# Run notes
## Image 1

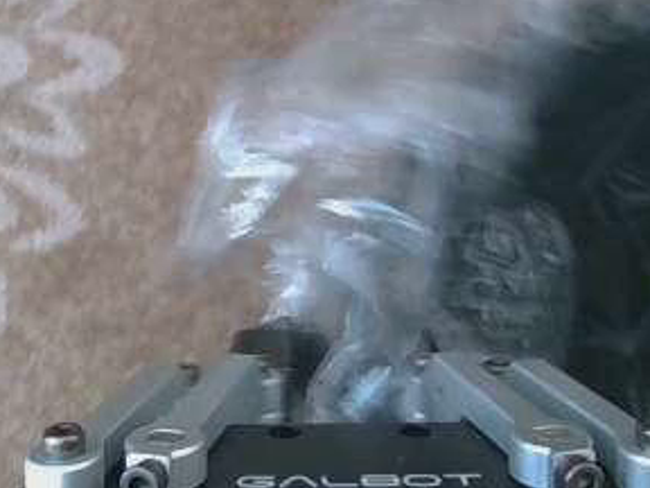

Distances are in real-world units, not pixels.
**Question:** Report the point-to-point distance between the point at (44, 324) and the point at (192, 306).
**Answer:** 0.072 m

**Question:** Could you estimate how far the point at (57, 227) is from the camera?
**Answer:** 0.446 m

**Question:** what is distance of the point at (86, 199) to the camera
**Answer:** 0.455 m

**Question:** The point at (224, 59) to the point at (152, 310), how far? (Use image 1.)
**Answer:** 0.155 m

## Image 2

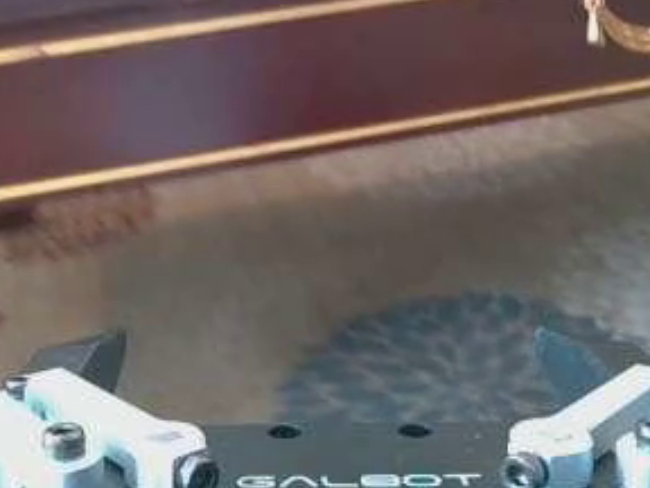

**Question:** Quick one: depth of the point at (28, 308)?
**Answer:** 1.100 m

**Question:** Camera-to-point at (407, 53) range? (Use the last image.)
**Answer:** 0.609 m

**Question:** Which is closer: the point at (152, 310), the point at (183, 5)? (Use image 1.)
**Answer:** the point at (152, 310)

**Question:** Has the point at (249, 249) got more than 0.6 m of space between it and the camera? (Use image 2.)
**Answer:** yes

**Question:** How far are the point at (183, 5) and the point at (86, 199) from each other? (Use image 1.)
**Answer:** 0.137 m

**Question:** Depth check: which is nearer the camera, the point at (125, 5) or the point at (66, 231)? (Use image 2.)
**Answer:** the point at (125, 5)

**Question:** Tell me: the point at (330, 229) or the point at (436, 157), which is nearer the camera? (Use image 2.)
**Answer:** the point at (330, 229)

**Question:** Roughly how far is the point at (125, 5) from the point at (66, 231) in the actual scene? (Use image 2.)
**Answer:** 0.810 m

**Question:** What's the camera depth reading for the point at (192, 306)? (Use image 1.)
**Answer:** 0.446 m

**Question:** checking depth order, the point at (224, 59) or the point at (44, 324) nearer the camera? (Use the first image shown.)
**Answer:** the point at (44, 324)

